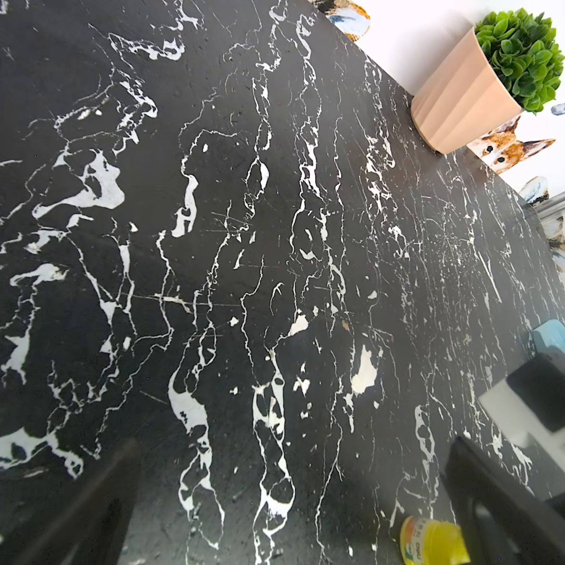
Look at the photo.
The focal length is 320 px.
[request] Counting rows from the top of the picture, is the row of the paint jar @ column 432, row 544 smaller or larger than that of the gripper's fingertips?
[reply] larger
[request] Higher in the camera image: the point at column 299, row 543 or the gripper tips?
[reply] the gripper tips
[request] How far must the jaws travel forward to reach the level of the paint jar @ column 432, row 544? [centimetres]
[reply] ~5.4 centimetres
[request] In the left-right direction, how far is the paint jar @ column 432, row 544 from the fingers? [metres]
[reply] 0.095 metres to the right
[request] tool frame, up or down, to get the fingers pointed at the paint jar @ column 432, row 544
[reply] down
